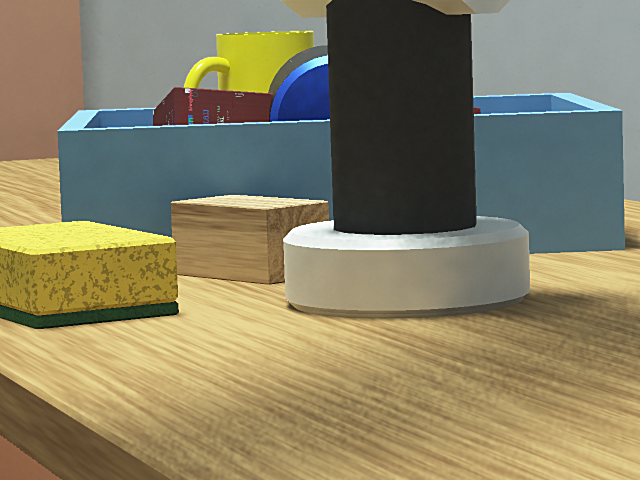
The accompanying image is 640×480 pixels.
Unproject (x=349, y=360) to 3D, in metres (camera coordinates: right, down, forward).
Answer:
(0.012, 0.048, 0.969)

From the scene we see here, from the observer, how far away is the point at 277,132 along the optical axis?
1295 mm

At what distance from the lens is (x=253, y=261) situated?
4.006 ft

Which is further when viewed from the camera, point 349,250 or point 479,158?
point 479,158

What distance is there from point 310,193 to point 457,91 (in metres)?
0.212

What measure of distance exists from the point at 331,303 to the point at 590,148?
26.6 centimetres

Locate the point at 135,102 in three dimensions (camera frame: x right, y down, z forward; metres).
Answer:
(-0.393, -0.293, 5.209)

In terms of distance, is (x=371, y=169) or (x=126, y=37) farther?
(x=126, y=37)

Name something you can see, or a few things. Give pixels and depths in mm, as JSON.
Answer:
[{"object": "sponge", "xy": [85, 274], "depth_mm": 1093}]

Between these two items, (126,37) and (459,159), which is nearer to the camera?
(459,159)

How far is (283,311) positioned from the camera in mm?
1117

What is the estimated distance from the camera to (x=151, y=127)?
50.90 inches

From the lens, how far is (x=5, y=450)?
466.0 centimetres

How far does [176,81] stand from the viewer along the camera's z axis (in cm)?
513.6

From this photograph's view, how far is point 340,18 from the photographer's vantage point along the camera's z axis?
3.615 feet

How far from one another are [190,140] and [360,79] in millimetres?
216

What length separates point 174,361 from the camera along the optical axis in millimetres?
982

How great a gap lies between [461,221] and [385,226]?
36mm
